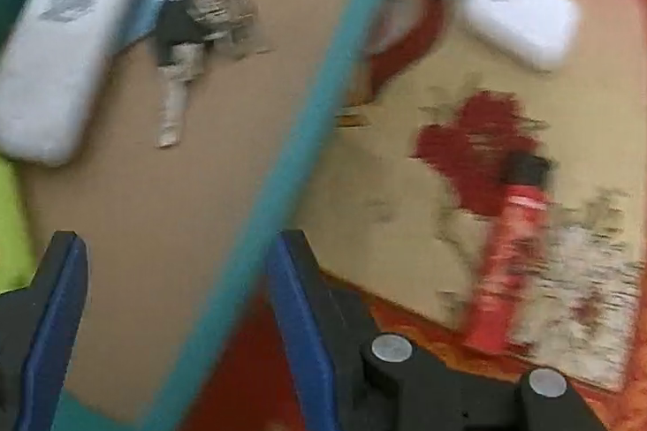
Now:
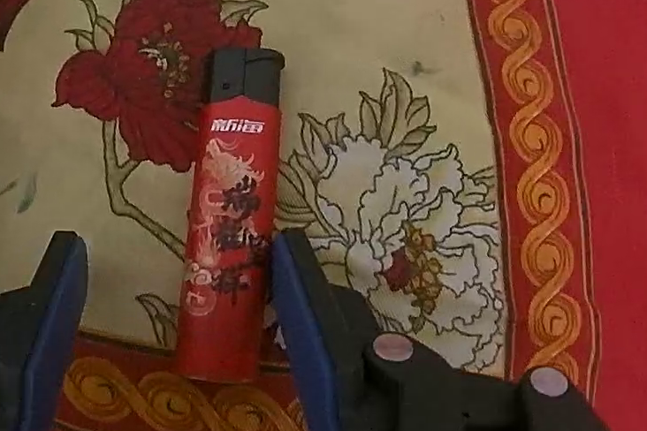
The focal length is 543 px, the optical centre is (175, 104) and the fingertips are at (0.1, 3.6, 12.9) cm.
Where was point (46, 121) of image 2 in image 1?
[402, 165]
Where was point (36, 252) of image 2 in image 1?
[385, 251]
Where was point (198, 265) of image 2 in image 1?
[490, 280]
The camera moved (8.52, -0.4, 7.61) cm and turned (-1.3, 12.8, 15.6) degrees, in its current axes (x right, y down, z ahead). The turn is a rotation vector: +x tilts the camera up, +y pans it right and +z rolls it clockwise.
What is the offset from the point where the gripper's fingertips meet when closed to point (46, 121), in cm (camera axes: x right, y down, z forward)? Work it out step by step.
In image 1: (402, 165)
Lens distortion: too large to triangulate
Estimated depth: about 15.0 cm
Right of the camera = (x - centre x) * depth / focal length = (46 - 175) * 15.0 / 543 = -3.6 cm
Down from the camera = (y - centre y) * depth / focal length = (121 - 104) * 15.0 / 543 = 0.5 cm
From the fingertips = (right, down, depth) - fingertips = (-3.6, 0.5, 15.0) - (0.1, 3.6, 12.9) = (-3.7, -3.1, 2.1) cm
Is that point where the fingertips would close? no
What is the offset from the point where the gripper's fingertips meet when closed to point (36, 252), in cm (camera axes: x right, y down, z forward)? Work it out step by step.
In image 1: (385, 251)
Lens distortion: too large to triangulate
Estimated depth: about 13.7 cm
Right of the camera: about -3.7 cm
Down from the camera: about 3.9 cm
From the fingertips = (right, down, depth) - fingertips = (-3.7, 3.9, 13.7) - (0.1, 3.6, 12.9) = (-3.8, 0.3, 0.8) cm
Is that point where the fingertips would close? maybe
